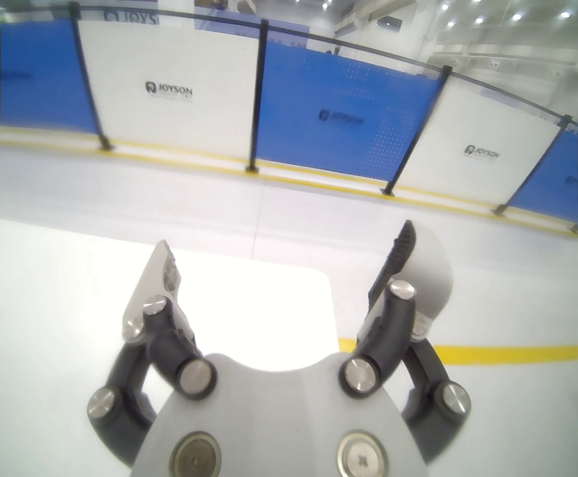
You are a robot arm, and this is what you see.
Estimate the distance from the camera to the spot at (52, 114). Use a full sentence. From where the picture was taken, the spot at (52, 114) is about 1.87 meters away.
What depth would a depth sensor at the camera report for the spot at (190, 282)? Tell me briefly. The scene depth at the spot at (190, 282) is 0.42 meters.
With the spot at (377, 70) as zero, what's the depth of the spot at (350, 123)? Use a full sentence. Along the depth axis, the spot at (350, 123) lies beyond the spot at (377, 70) by 0.26 meters.
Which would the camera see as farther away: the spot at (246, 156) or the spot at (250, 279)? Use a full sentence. Comparing how far the spot at (246, 156) and the spot at (250, 279) are from the camera, the farther is the spot at (246, 156).
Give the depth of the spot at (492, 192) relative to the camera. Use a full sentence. The distance between the lens and the spot at (492, 192) is 2.32 meters.
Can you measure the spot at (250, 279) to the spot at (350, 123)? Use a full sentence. The 3D distance between the spot at (250, 279) and the spot at (350, 123) comes to 1.90 meters.
